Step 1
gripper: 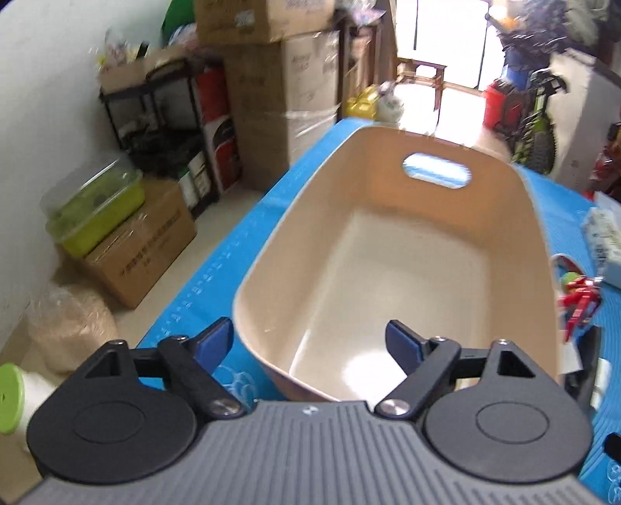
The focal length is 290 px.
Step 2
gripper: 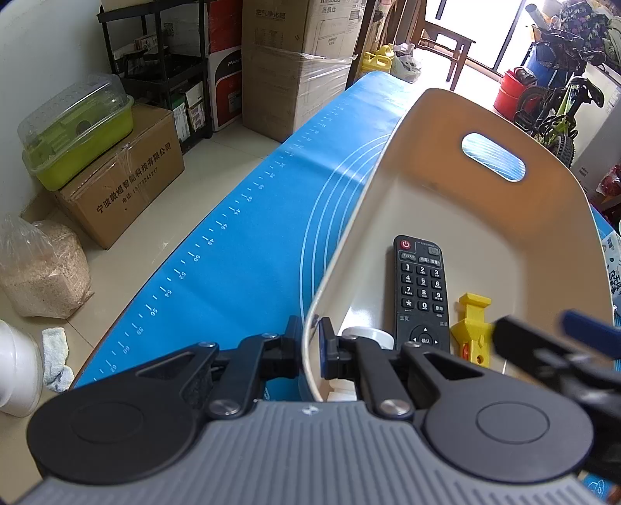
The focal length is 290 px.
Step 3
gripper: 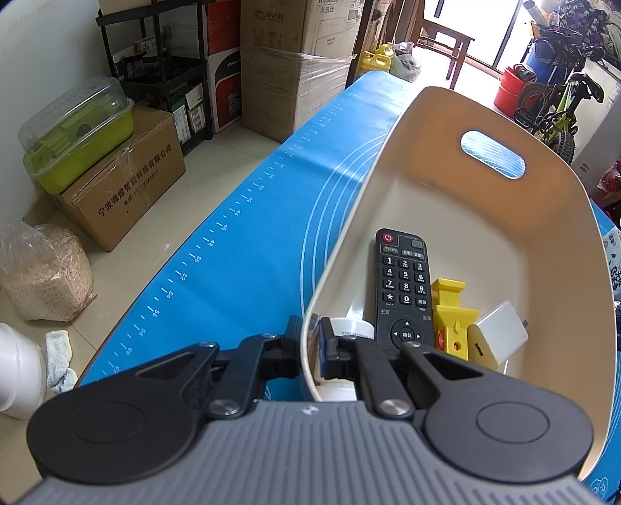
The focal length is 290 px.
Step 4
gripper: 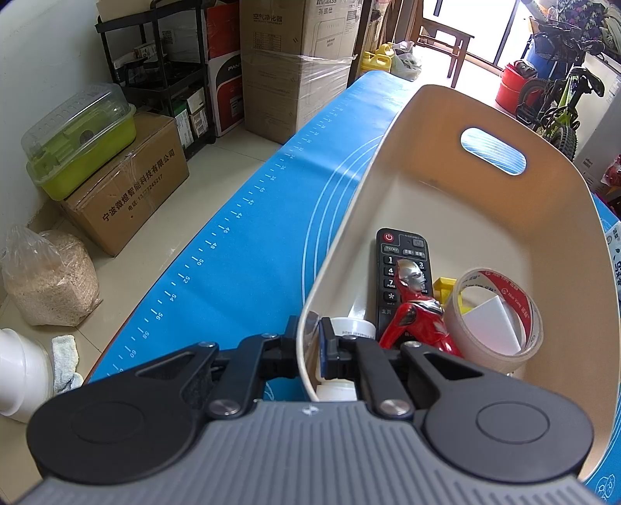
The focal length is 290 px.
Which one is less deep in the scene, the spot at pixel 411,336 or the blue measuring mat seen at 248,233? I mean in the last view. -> the spot at pixel 411,336
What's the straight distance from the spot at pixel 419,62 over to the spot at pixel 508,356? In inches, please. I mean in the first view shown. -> 76.6 in
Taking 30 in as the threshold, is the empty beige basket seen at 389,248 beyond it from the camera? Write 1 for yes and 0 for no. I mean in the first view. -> 0
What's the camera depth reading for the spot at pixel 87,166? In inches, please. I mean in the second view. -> 22.0 in
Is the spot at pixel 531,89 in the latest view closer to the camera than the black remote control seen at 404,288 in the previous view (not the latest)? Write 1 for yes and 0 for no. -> 0
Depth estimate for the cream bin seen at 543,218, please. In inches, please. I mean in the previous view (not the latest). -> 9.8 in
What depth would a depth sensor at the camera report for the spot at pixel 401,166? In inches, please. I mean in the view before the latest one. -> 11.8 in
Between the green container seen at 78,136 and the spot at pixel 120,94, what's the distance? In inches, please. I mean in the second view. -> 6.4 in
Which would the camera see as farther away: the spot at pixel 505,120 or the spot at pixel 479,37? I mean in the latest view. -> the spot at pixel 479,37
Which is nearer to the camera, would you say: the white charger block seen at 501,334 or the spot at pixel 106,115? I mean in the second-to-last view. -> the white charger block seen at 501,334
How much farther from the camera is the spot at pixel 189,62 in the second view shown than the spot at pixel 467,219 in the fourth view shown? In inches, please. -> 17.4 in
